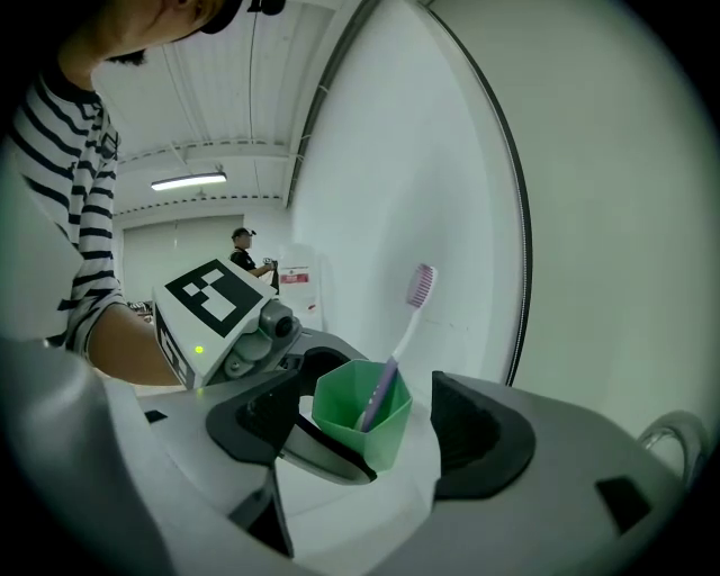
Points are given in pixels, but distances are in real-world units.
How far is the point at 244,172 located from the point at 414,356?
11.160 ft

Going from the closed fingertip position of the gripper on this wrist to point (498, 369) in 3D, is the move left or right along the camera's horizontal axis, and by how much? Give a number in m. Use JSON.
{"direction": "right", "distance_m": 0.235}

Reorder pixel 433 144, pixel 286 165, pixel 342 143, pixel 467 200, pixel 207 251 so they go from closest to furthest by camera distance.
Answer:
pixel 467 200, pixel 433 144, pixel 342 143, pixel 286 165, pixel 207 251

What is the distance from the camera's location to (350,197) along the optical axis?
699 mm

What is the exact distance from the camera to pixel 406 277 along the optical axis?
0.418m

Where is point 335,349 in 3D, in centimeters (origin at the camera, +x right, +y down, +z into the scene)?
(-2.5, 6.0, 15.9)

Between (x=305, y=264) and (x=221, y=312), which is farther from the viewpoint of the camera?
(x=305, y=264)

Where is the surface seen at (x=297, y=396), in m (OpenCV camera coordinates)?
(-0.028, 0.048, 0.064)

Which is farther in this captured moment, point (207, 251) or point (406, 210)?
point (207, 251)

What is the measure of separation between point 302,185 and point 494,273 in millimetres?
2451

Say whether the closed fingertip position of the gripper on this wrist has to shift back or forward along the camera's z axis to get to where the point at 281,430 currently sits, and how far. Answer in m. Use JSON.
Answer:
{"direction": "back", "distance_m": 0.054}

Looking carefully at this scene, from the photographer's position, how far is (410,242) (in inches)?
15.72

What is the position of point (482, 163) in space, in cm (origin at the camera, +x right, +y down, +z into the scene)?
(20.4, -20.9, 21.3)

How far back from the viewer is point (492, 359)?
0.765 ft

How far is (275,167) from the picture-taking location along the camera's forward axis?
2.198 m

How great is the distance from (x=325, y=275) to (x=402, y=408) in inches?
40.40

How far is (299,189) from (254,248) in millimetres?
1826

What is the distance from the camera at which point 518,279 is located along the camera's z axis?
19.6 centimetres

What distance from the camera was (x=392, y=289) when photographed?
1.561 feet

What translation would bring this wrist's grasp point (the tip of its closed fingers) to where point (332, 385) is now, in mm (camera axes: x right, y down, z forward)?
(-18, 31, 27)

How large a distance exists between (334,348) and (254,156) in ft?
8.559

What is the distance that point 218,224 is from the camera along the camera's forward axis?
2927 millimetres

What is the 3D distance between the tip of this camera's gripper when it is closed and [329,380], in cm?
4.2

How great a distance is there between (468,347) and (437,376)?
27.6cm

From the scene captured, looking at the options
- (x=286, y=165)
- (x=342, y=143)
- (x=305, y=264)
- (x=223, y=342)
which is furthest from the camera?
(x=286, y=165)

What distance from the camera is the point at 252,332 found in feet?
0.409

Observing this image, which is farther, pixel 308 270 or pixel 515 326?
pixel 308 270
